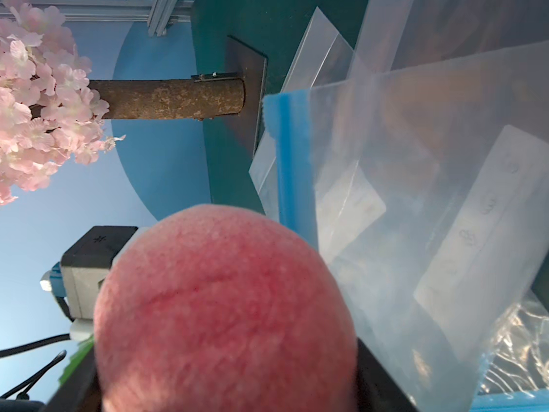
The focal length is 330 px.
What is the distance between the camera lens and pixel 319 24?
0.328 meters

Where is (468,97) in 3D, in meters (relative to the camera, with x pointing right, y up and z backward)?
(0.118, 0.064, -0.226)

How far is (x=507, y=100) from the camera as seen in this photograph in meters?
0.209

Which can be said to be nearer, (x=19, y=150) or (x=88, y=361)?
(x=88, y=361)

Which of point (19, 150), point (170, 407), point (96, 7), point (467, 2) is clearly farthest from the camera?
point (96, 7)

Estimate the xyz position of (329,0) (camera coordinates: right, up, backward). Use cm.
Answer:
(5.0, 18.2, -31.0)

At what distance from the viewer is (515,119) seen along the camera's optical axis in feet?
0.681

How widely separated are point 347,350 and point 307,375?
0.013 meters

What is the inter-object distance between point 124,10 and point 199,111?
0.377 meters

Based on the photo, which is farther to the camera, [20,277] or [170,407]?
[20,277]

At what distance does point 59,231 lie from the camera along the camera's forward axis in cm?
67.1

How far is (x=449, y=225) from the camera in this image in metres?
0.253

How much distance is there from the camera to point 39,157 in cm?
37.0

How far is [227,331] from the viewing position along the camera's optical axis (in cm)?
7.0

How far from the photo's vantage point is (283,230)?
87 mm

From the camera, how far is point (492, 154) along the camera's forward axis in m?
0.222

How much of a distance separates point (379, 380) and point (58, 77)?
421 mm

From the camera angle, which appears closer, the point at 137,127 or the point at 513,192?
the point at 513,192

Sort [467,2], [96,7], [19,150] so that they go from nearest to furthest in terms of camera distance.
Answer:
[467,2]
[19,150]
[96,7]

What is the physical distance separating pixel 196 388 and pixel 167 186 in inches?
29.20

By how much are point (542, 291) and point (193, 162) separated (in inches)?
26.67

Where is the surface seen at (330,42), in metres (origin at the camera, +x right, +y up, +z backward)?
(0.051, 0.147, -0.318)

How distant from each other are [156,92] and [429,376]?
0.423 m
